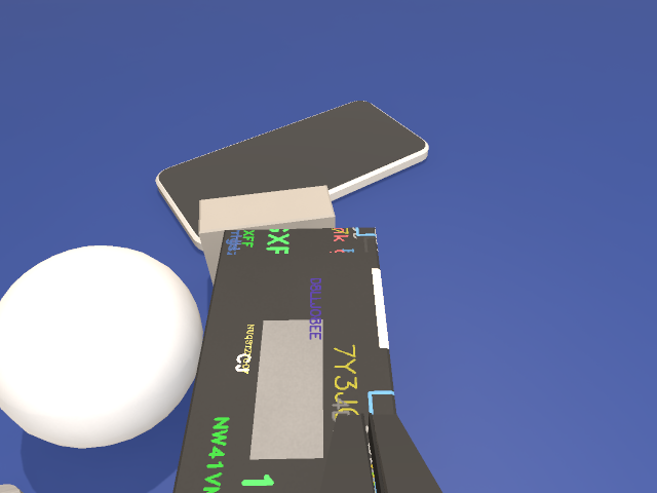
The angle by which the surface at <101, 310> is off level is 25°.
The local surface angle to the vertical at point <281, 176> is 90°.
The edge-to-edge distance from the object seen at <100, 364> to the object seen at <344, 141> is 4.7 centimeters.
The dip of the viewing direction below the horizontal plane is 45°.
